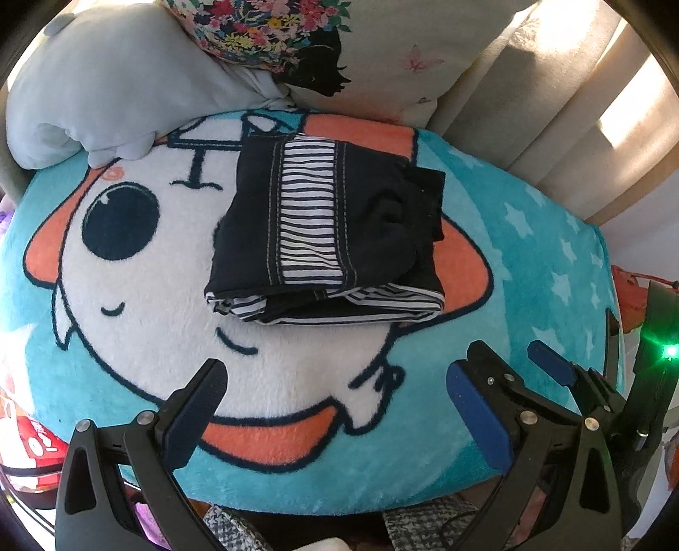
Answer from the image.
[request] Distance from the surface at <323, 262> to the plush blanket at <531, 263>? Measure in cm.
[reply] 28.2 cm
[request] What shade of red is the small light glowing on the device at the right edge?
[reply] It's green, not red.
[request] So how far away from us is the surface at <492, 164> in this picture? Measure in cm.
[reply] 34.2 cm
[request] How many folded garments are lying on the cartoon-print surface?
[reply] One.
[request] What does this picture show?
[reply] A folded black garment with striped panels lies on a plush surface with a cartoon character design, with cushions behind it and robotic grippers in front.
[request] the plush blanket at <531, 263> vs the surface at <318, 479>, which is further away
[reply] The plush blanket at <531, 263>
